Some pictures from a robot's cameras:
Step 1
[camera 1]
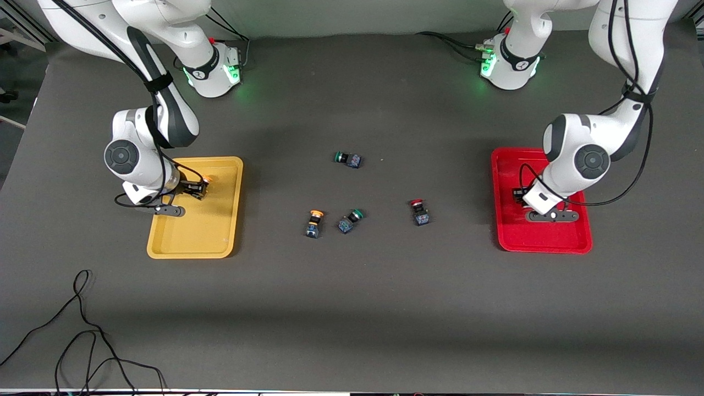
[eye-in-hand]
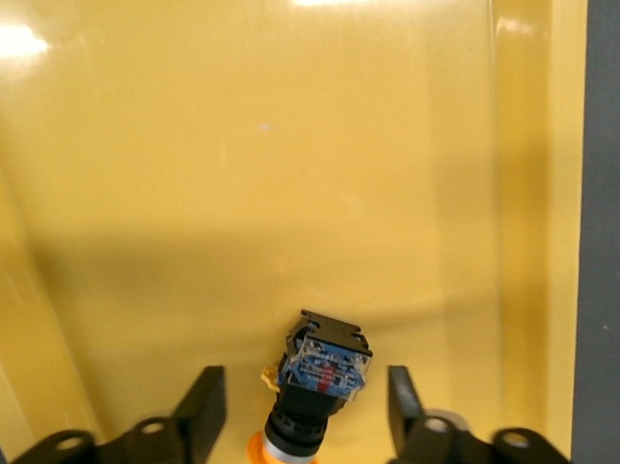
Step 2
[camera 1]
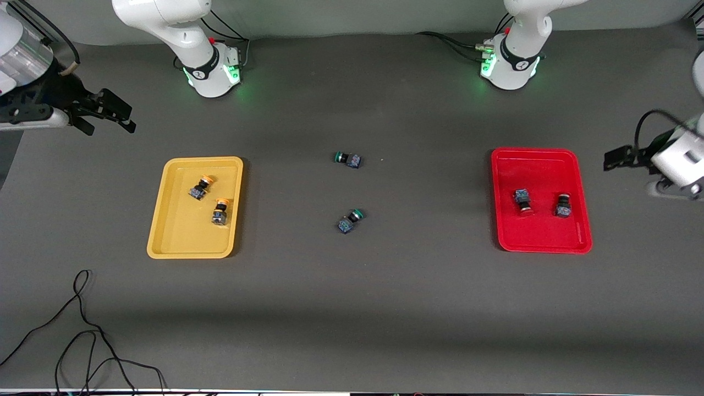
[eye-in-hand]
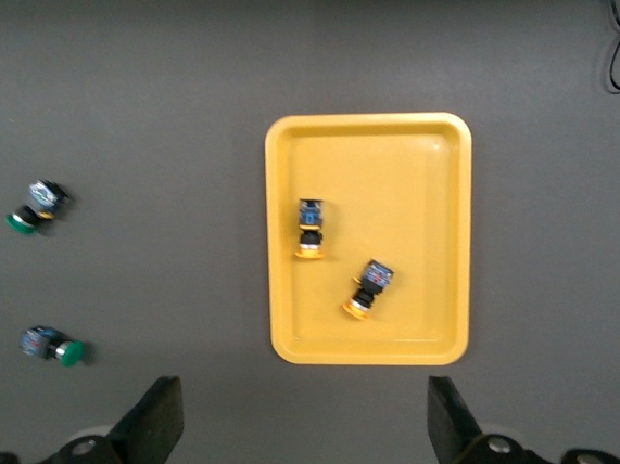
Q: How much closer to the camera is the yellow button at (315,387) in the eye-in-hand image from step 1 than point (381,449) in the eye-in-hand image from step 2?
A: 0.419 metres
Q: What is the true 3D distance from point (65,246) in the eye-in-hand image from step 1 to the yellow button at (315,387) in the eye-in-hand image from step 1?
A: 0.127 metres
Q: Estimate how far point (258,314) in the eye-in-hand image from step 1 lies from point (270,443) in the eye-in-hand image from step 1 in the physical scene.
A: 0.060 metres
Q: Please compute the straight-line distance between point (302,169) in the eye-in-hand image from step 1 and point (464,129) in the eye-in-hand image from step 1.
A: 0.077 metres
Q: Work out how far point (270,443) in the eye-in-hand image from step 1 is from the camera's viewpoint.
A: 0.192 metres
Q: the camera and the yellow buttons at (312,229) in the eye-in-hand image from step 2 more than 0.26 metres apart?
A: yep
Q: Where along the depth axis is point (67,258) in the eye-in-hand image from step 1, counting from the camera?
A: 0.190 metres
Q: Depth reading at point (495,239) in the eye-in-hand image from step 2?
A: 0.560 metres
